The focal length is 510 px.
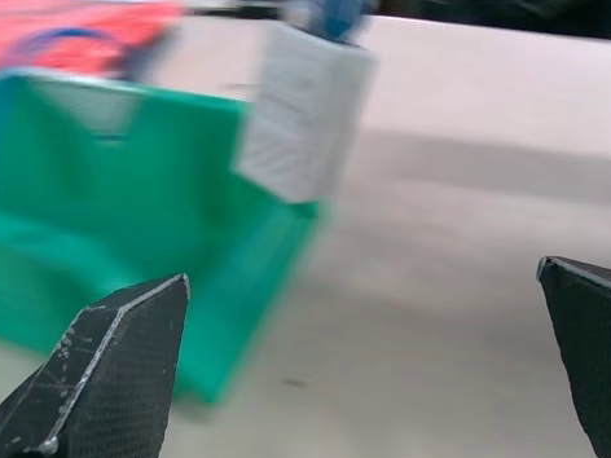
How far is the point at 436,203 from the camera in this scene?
0.310 meters

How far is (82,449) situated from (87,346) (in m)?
0.013

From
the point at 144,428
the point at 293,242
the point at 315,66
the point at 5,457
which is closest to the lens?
the point at 5,457

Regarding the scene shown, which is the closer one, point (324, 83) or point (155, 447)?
point (155, 447)

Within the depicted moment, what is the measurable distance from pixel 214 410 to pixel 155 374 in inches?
4.61

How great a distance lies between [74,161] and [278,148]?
124 millimetres

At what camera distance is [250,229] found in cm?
23.6

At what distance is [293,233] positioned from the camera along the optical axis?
0.234 m

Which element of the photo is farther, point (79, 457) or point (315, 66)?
point (315, 66)

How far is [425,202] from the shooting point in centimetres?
31.1

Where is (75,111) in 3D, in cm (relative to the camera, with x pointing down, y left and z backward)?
(-5.6, 11.0, -24.9)

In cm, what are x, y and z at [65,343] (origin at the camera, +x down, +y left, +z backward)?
(1.5, 3.2, -6.8)

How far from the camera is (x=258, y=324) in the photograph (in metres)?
0.200

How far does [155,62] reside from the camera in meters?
0.484

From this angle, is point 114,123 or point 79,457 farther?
point 114,123

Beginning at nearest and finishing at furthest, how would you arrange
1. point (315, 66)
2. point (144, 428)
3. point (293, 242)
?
1. point (144, 428)
2. point (315, 66)
3. point (293, 242)

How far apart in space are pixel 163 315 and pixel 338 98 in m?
0.109

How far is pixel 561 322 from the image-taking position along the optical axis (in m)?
0.089

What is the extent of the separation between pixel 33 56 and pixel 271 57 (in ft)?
1.083

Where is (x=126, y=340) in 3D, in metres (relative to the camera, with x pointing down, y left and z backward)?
(0.016, 0.025, -0.071)

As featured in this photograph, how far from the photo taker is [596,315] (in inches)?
3.09

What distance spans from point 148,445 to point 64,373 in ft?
0.068

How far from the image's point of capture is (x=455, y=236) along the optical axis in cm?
28.3
